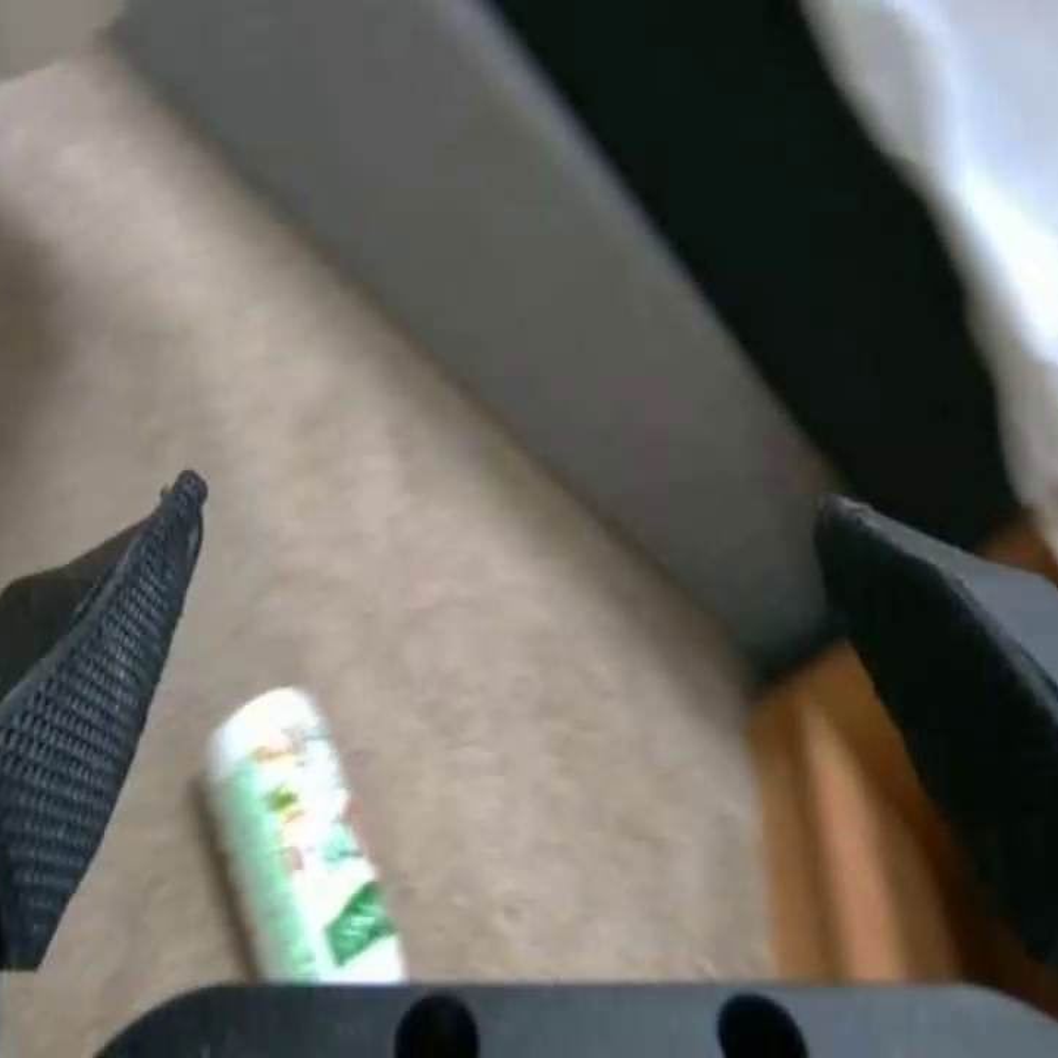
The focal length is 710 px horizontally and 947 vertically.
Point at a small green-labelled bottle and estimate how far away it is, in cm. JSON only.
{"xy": [301, 838], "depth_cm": 28.3}
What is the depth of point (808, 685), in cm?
68.2
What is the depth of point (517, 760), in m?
0.460
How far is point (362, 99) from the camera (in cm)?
47.9
